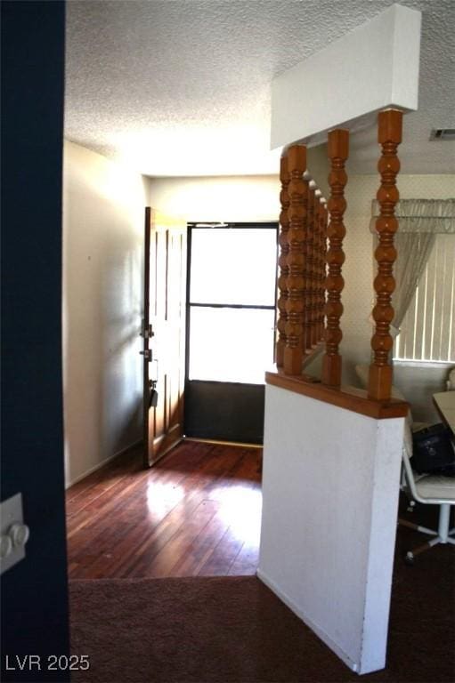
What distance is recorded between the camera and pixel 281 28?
199cm

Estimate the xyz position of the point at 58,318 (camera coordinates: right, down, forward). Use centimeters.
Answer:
(-33, -4, 106)

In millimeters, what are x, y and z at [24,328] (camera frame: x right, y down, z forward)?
(-366, -23, 968)

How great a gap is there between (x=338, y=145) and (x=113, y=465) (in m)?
3.18

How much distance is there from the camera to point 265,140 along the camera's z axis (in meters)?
3.57

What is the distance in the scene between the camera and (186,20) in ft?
6.36

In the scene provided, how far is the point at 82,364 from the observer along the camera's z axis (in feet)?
13.1

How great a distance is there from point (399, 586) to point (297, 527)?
2.39ft

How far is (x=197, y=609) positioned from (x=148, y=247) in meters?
2.64

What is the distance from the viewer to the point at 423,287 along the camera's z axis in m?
4.49

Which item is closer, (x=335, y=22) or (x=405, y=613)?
(x=335, y=22)

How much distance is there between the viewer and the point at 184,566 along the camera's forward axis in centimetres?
282

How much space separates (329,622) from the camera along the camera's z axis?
84.9 inches

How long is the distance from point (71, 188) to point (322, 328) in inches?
79.5

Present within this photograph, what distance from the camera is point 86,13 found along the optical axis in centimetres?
194

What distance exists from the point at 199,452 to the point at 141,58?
3.35 m

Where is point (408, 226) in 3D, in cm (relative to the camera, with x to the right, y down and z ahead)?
(148, -95, 441)

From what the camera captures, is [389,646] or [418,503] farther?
[418,503]

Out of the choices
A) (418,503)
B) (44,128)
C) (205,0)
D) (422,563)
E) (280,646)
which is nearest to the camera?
(44,128)

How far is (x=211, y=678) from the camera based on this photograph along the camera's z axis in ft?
6.50

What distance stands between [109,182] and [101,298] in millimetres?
927

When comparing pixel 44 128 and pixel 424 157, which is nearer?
pixel 44 128

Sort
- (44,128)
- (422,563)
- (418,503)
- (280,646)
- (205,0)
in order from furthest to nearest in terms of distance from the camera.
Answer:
(418,503), (422,563), (280,646), (205,0), (44,128)
